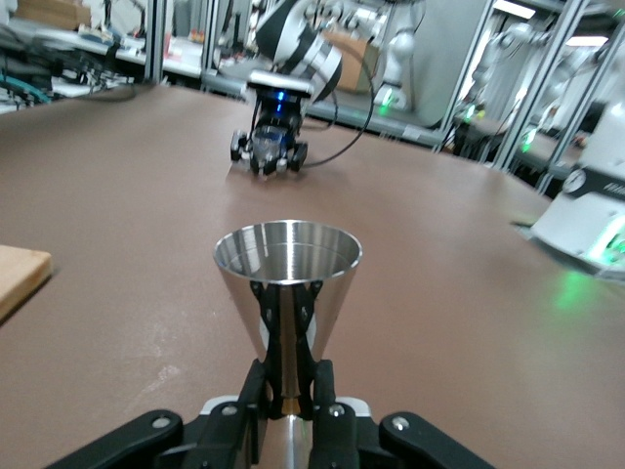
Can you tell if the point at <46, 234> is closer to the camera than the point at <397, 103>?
Yes
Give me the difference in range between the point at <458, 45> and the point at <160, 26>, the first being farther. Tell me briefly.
About 0.927 m further away.
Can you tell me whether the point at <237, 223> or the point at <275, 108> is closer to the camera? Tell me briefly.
The point at <237, 223>, it seems.
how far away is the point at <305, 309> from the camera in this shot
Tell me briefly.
It's roughly 0.113 m from the lens.
